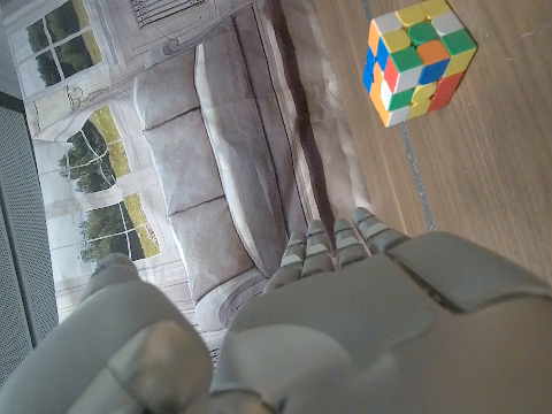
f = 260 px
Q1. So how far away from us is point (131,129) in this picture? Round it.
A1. ~60 centimeters

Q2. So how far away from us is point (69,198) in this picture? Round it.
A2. ~70 centimeters

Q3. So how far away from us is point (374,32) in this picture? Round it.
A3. ~20 centimeters

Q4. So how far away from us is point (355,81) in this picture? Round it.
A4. ~45 centimeters

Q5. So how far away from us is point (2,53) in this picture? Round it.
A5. ~117 centimeters

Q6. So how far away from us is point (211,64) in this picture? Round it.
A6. ~57 centimeters

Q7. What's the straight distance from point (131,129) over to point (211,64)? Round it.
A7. ~22 centimeters

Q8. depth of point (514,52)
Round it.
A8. ~14 centimeters

